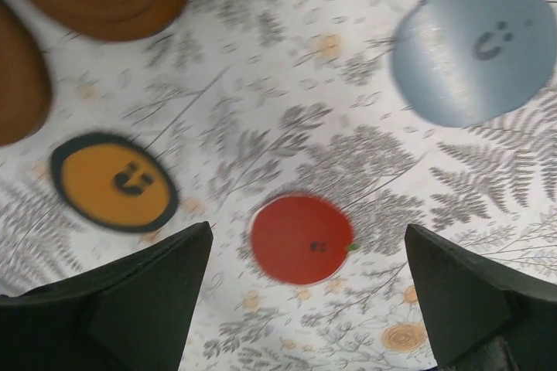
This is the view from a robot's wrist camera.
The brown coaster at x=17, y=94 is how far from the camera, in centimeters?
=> ~20.0 cm
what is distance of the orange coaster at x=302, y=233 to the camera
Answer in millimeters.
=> ~251 mm
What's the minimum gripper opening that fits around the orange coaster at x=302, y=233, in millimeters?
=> ~77 mm
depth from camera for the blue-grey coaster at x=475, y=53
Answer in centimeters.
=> ~18.5 cm
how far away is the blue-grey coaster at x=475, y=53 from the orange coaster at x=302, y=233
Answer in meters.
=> ~0.162 m
